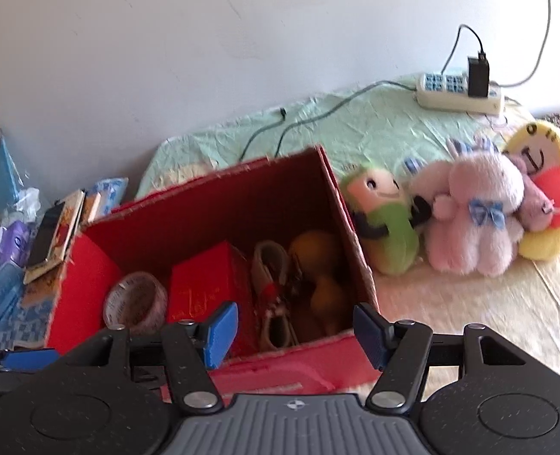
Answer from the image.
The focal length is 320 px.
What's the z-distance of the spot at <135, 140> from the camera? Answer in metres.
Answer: The camera is 0.692 metres from the spot at <135, 140>.
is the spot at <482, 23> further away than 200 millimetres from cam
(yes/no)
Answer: Yes
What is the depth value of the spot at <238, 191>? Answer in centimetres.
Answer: Its depth is about 32.4 centimetres.
